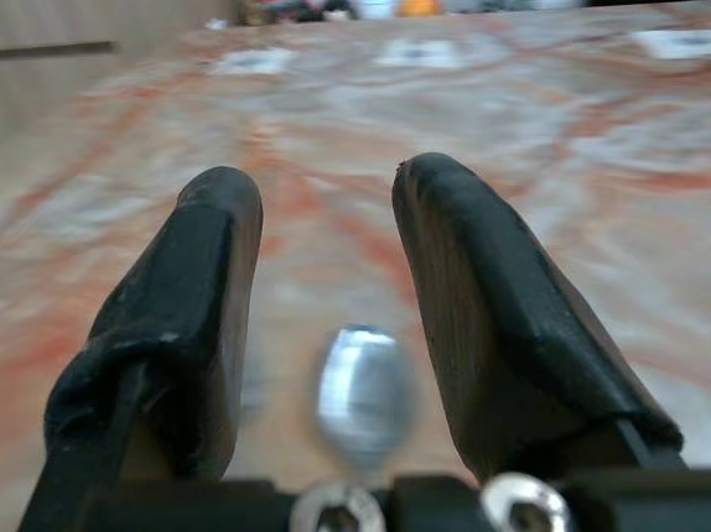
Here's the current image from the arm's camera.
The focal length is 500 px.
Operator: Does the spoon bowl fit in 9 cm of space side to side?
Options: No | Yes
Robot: Yes
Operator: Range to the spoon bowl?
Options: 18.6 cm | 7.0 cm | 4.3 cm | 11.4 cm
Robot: 18.6 cm
